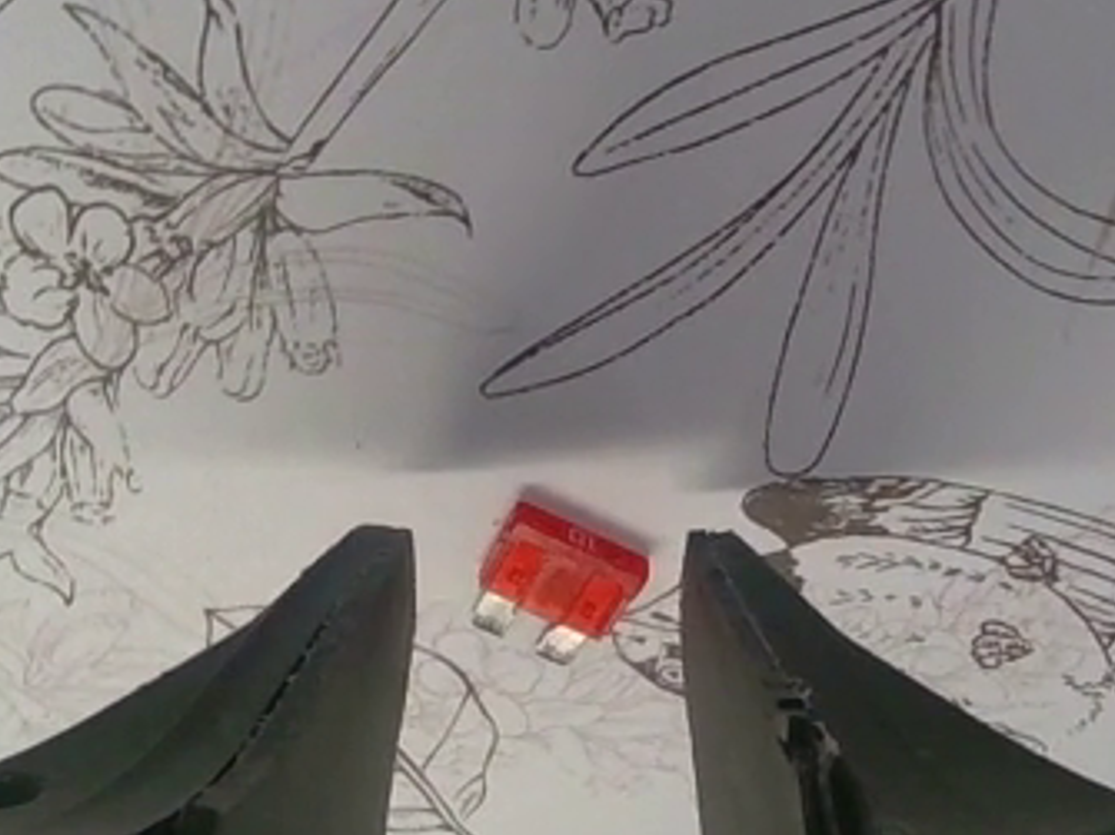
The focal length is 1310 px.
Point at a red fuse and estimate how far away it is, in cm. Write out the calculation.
Position in the image: (550, 570)
Endpoints: (486, 555), (616, 615)
Apparent size = sqrt((616 - 486)^2 + (615 - 555)^2) = 143 px
Real size ≈ 1.8 cm
Depth = focal length * real size / apparent size = 1310 * 1.8 / 143 = 16.5 cm
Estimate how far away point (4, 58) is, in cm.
14.5
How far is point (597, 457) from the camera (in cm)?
16.2
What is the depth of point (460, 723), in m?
0.178
